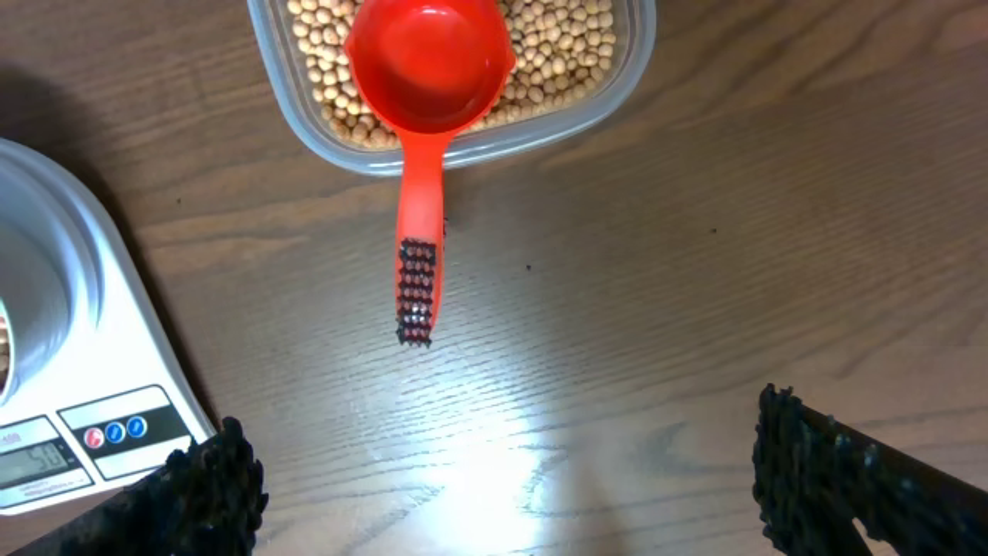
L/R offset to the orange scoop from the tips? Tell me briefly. Around 1.0 inches to the left.
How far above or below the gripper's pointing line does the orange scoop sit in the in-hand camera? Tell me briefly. 2.7 inches up.
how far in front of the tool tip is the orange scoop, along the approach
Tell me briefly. Roughly 6.4 inches ahead of the tips.
